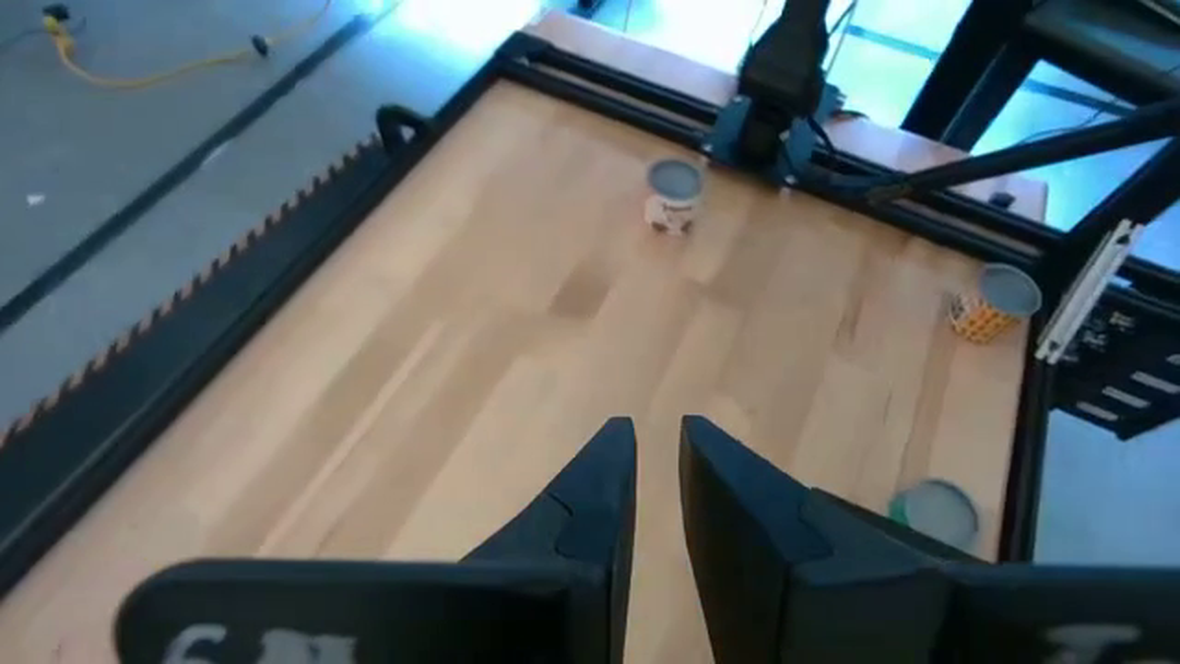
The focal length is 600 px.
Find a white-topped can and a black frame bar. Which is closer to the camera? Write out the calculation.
White-topped can: pixel (673, 176), depth ≈ 65.9 cm
Black frame bar: pixel (70, 445), depth ≈ 138.0 cm
Compare the depths: 65.9 < 138.0
Closer to the camera: white-topped can
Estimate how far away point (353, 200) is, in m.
0.67
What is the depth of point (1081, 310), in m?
0.61
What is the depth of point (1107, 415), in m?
0.77
